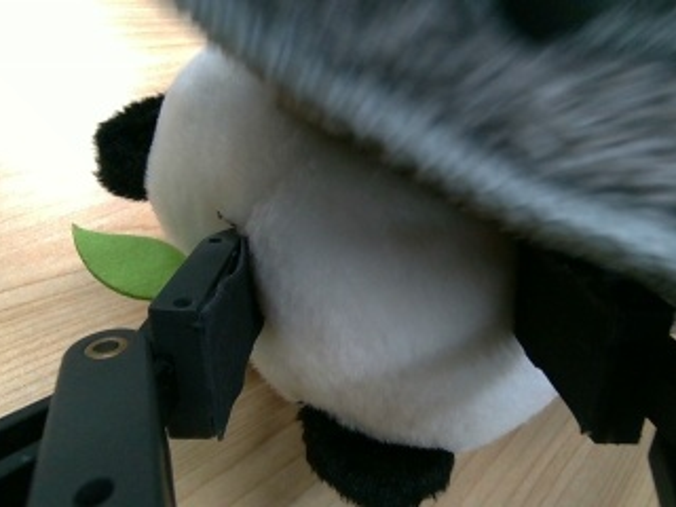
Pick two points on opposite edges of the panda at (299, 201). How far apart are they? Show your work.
Physical size ≈ 10.3 cm
Edges: (195, 59), (479, 446)
Apparent size = √((479 − 195)² + (446 − 59)²) = 480 px
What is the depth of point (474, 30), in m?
0.063
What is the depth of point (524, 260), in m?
0.087
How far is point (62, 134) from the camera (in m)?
0.196
